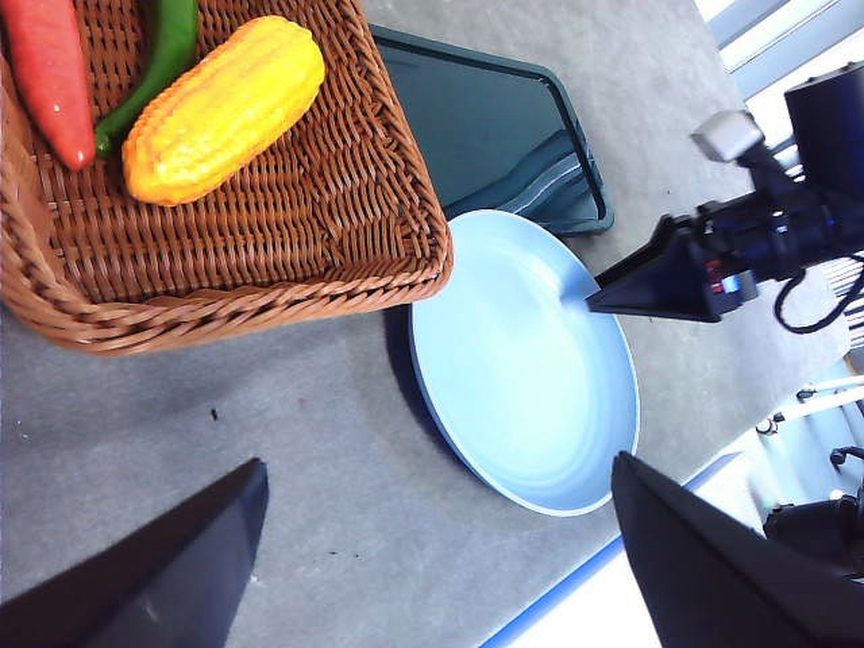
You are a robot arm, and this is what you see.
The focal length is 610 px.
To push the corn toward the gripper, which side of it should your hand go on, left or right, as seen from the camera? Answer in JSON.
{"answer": "left"}

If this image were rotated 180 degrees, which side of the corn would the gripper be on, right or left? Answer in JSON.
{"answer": "left"}

